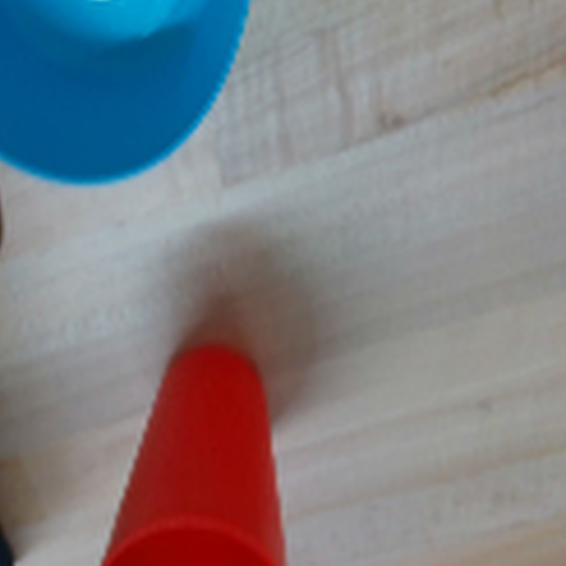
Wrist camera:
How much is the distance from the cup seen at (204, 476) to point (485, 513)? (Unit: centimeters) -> around 16.8 cm
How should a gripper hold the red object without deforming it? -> Grip it gently around its sides, without squeezing hard.
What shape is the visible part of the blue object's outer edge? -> Curved and rounded
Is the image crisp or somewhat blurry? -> It is somewhat blurry, with soft detail in the wood grain.
